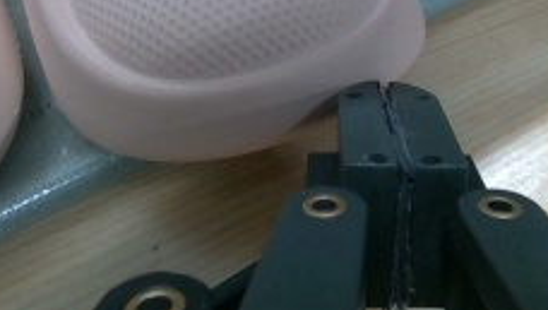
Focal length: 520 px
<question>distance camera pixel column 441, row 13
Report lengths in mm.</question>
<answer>152</answer>
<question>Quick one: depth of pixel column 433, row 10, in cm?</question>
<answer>14.9</answer>
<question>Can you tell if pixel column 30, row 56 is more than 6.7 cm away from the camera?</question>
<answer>Yes.</answer>
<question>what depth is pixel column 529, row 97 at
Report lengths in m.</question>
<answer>0.136</answer>
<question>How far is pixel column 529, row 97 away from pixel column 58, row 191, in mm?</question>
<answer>122</answer>
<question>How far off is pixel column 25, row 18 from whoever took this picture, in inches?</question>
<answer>6.3</answer>
